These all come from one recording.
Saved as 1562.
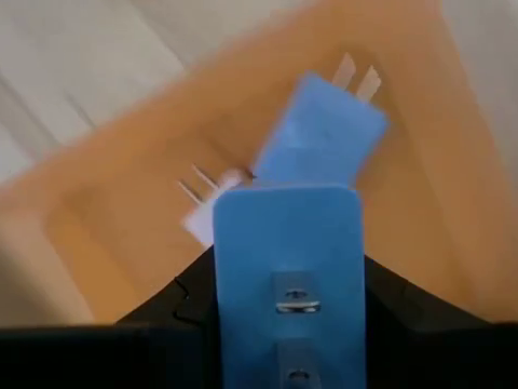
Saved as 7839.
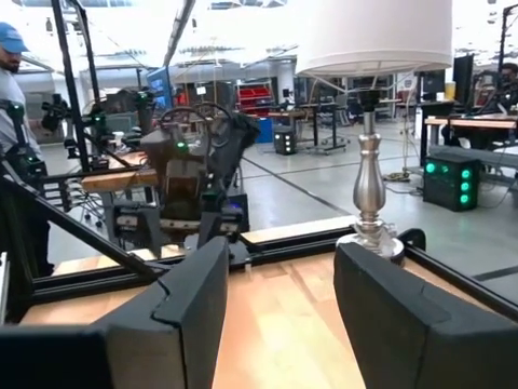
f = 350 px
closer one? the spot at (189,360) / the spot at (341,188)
the spot at (189,360)
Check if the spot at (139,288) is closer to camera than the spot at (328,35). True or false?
false
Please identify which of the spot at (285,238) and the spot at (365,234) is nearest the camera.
the spot at (365,234)
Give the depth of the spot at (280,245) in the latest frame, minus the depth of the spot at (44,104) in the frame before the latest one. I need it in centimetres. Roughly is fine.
56 cm
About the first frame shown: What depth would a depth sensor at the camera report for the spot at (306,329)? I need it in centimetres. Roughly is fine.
~7 cm
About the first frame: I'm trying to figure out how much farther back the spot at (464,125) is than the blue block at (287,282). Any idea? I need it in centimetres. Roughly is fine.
~11 cm
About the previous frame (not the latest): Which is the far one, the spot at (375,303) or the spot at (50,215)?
the spot at (50,215)
